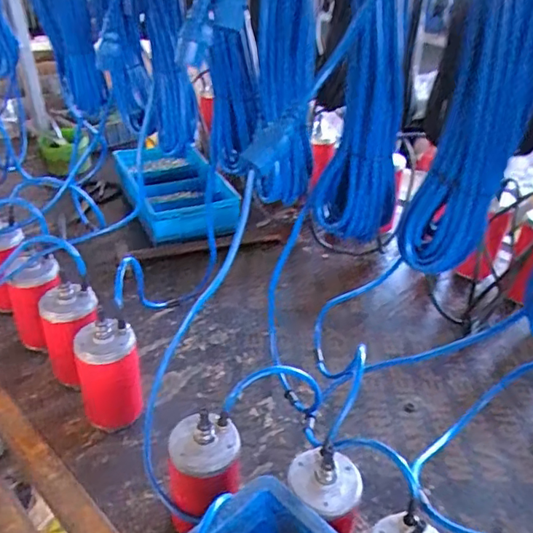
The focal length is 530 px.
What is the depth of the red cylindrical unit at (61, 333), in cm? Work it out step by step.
Endpoints: (87, 286), (62, 385)
Actual size ≈ 14.7 cm
Size in the image = √((87 − 62)² + (385 − 286)²) = 102 px
Depth = focal length × actual size / size in the image = 530 × 14.7 / 102 = 76.4 cm
